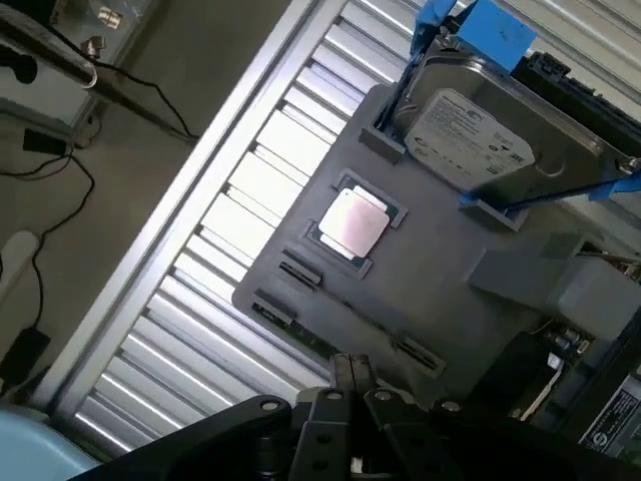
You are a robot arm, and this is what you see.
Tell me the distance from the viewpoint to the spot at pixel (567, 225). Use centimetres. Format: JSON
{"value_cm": 30.4}
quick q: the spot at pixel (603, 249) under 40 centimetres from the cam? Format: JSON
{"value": true}
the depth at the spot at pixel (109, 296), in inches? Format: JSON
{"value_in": 12.4}
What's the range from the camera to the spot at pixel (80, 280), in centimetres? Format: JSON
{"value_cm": 118.0}
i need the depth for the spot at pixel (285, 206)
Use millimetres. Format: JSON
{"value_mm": 312}
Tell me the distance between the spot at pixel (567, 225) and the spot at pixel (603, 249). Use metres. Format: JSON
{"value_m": 0.048}
